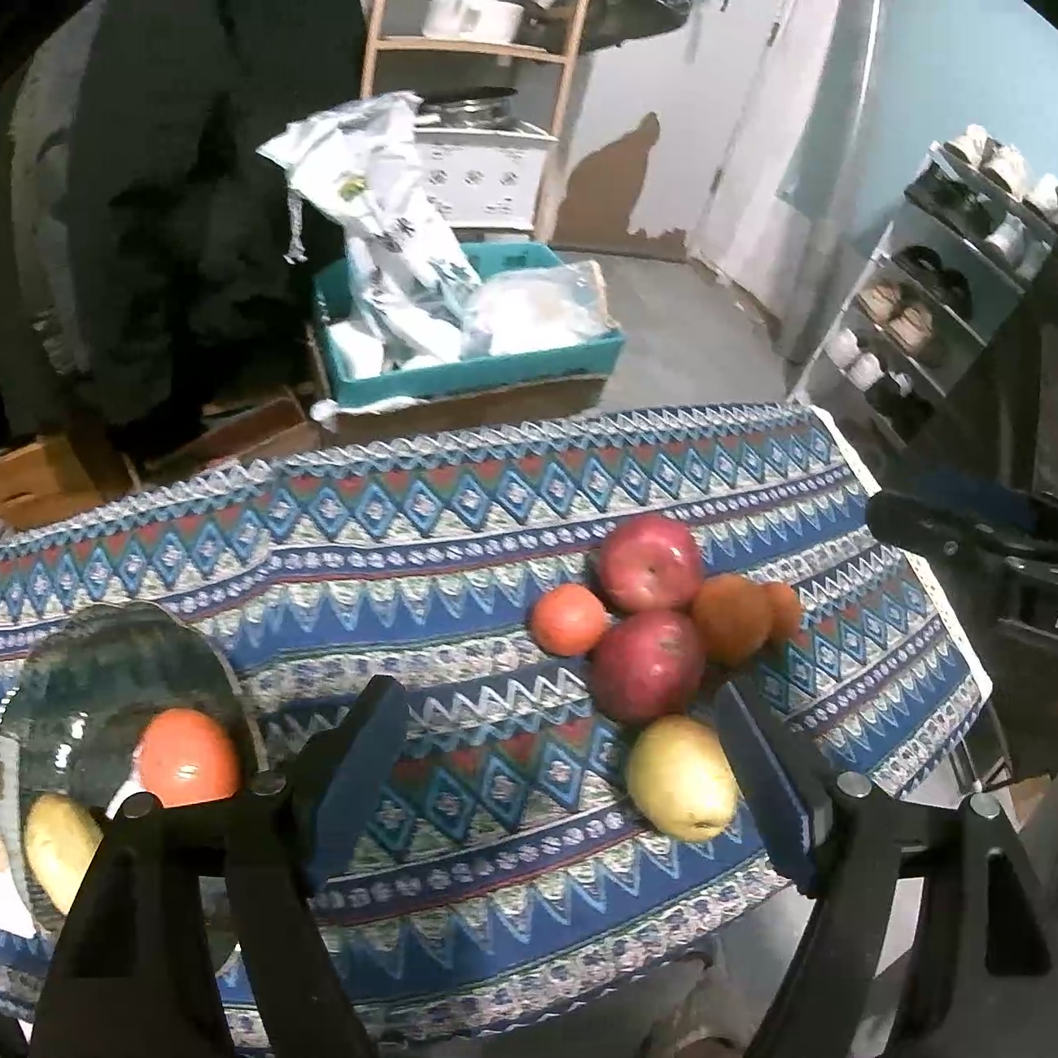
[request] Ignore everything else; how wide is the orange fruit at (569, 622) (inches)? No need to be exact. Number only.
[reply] 2
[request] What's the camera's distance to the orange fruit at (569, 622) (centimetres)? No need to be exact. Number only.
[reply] 30
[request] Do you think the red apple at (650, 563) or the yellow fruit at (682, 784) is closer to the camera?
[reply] yellow fruit
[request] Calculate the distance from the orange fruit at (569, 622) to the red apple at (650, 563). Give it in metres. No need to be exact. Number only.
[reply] 0.07
